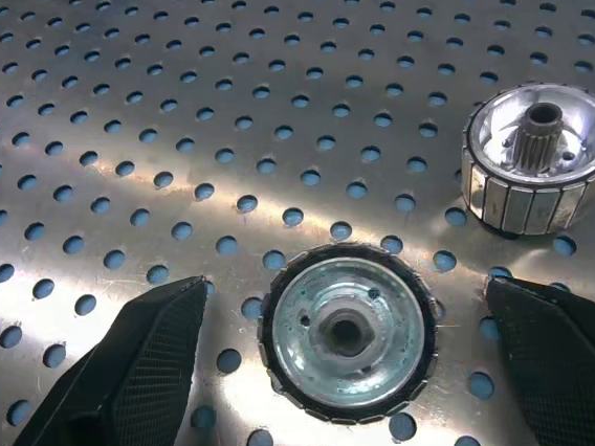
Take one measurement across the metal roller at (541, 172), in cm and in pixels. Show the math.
True size ≈ 4.0 cm
Edge pixels: (541, 84), (541, 233)
Apparent size = 233 - 84 = 149 px
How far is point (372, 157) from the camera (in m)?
0.138
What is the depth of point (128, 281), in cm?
12.0
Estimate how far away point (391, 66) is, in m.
0.156
